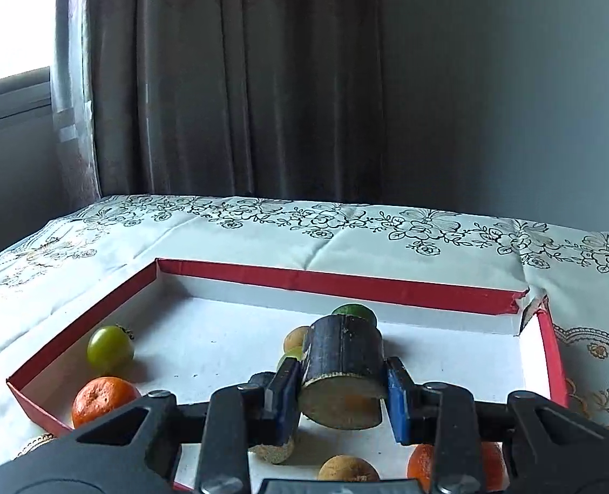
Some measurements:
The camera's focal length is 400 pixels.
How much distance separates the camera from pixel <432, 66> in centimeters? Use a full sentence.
The camera's distance to pixel <432, 66> comes out to 101.9 cm.
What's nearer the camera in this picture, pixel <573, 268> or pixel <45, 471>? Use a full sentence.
Of pixel <573, 268> and pixel <45, 471>, the one in front from the camera's view is pixel <45, 471>.
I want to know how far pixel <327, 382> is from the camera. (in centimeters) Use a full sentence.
Pixel <327, 382> has a depth from the camera of 11.6 cm.
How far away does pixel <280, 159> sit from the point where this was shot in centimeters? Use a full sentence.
From the lens, pixel <280, 159> is about 95.6 cm away.
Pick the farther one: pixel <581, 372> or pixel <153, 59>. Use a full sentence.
Of pixel <581, 372> and pixel <153, 59>, the one farther from the camera is pixel <153, 59>.
